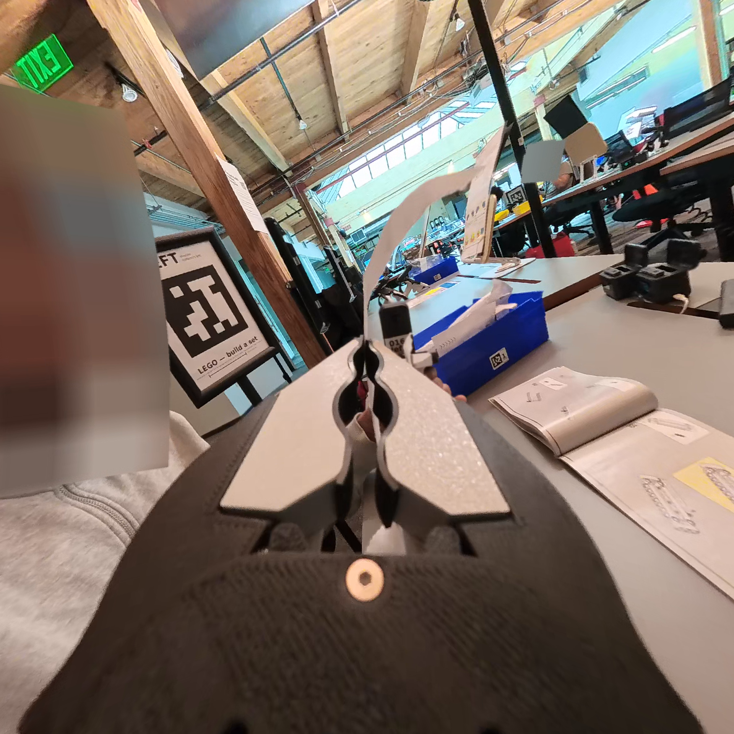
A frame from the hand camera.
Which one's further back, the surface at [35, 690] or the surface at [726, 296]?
I think the surface at [726, 296].
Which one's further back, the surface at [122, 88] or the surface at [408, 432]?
I think the surface at [122, 88].
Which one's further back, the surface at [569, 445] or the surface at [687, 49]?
I think the surface at [687, 49].
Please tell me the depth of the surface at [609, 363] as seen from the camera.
Approximately 0.477 m.
